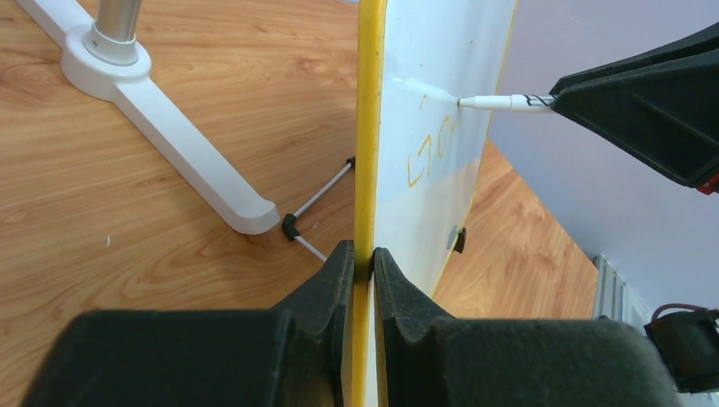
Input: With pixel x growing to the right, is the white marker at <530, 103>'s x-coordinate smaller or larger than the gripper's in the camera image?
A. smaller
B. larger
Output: B.
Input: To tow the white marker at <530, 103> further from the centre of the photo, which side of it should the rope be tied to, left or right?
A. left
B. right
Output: B.
